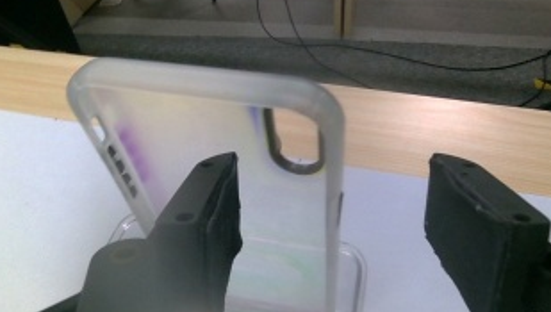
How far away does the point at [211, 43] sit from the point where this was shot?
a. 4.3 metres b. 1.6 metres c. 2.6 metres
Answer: b
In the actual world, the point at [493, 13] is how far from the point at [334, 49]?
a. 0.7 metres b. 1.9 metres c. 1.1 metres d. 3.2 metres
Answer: a
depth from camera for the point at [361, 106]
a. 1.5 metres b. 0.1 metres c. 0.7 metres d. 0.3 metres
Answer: d
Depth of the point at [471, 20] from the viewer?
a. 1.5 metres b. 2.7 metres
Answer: a
